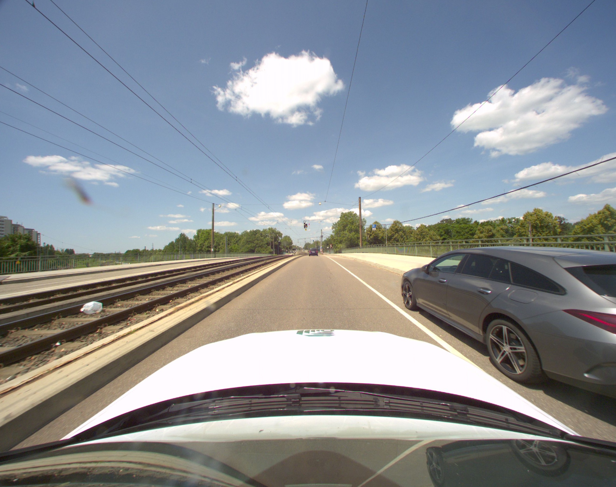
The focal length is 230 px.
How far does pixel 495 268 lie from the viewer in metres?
3.00

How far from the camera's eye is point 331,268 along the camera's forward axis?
15.0 metres

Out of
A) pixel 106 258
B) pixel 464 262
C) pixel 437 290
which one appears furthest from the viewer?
pixel 106 258

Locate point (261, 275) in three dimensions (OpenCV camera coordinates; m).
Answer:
(-2.28, 1.47, 10.39)

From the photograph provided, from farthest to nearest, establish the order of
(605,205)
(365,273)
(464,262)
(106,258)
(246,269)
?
1. (605,205)
2. (106,258)
3. (246,269)
4. (365,273)
5. (464,262)

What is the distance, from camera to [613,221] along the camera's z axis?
153 feet

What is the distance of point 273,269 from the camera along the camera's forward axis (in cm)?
1340

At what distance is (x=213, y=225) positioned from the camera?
4808 centimetres

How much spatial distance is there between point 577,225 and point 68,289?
81354mm

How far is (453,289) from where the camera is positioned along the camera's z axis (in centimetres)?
365

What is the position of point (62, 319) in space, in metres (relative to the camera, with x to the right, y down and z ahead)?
(-5.03, 1.54, 4.64)

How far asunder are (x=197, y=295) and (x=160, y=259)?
30.2 meters

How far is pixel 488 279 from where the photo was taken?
9.83 ft

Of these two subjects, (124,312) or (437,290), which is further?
(124,312)

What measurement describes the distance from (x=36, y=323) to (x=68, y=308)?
1.26 meters

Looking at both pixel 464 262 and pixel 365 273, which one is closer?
pixel 464 262

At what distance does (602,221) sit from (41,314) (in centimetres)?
8049

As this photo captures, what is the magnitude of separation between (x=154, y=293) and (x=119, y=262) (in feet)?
77.0

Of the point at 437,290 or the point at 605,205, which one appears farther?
the point at 605,205

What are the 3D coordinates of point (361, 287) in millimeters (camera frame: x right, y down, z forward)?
(1715, 1562, 7976)

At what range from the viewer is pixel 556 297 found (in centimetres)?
218

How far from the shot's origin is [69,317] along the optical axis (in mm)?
4703

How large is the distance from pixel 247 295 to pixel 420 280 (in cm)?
478
